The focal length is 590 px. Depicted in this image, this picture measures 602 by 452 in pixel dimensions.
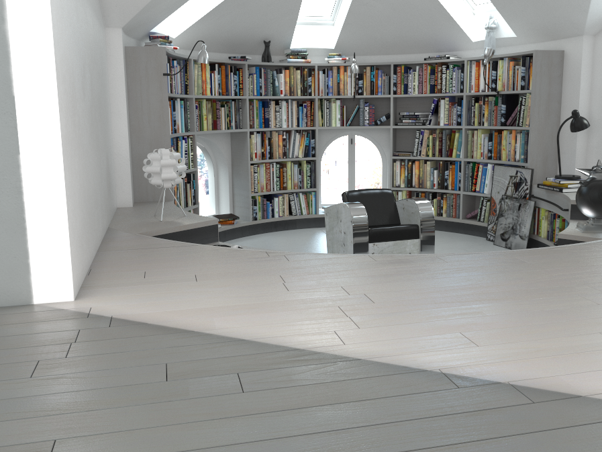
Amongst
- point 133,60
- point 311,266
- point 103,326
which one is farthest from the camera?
point 133,60

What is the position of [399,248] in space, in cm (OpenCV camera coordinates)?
(89, 21, 539)

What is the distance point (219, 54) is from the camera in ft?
22.8

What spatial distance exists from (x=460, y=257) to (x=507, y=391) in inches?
61.7

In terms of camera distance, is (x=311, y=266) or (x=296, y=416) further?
(x=311, y=266)

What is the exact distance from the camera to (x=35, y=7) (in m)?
2.32

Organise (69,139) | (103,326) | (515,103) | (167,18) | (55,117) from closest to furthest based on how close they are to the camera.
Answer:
(103,326) < (55,117) < (69,139) < (167,18) < (515,103)

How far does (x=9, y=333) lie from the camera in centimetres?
219

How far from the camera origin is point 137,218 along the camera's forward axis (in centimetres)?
452

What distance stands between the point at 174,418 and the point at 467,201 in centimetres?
611

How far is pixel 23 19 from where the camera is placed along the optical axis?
2319mm

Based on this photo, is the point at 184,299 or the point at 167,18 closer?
the point at 184,299

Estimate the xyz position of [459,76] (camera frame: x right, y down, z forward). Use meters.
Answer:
(1.84, -1.74, 6.88)

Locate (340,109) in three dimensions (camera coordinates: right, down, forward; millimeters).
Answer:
(500, -1474, 7473)

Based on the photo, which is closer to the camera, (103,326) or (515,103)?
(103,326)

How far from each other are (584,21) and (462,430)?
5204 millimetres

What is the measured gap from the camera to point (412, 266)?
3.04m

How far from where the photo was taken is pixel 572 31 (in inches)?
228

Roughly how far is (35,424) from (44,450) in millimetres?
144

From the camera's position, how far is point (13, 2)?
7.54 ft

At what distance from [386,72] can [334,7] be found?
1.05m

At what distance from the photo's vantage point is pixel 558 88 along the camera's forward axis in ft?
20.1

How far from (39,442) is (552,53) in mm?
6010
